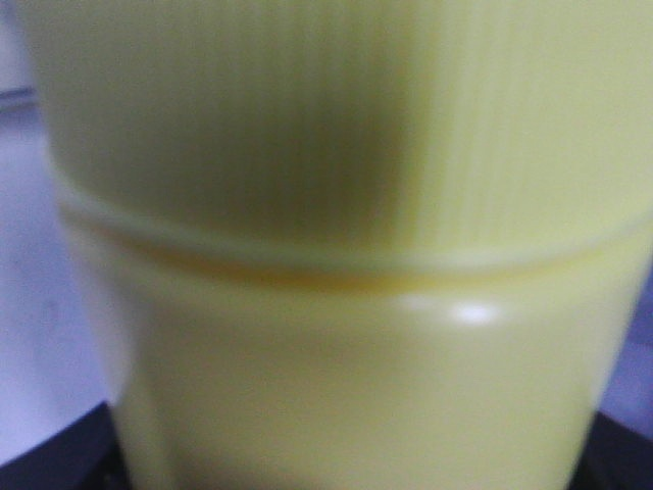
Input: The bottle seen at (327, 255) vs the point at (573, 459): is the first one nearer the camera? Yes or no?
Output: No
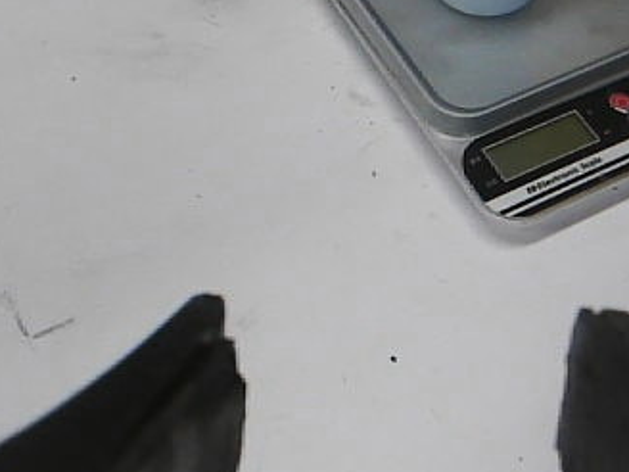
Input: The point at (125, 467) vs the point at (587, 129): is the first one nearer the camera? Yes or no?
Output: Yes
